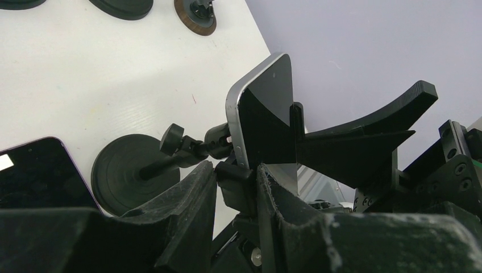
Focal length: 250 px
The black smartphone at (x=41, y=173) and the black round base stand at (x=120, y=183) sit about 0.08 meters from each other.
